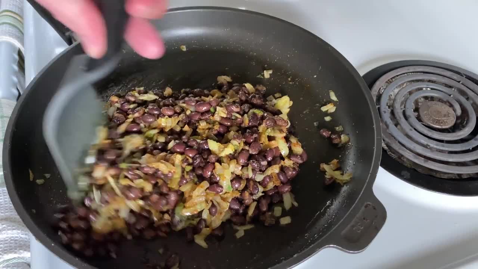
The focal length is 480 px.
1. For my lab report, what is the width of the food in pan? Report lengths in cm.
Maybe 15.5 cm.
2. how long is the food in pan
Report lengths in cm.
I'd put the food in pan at 23.9 cm.
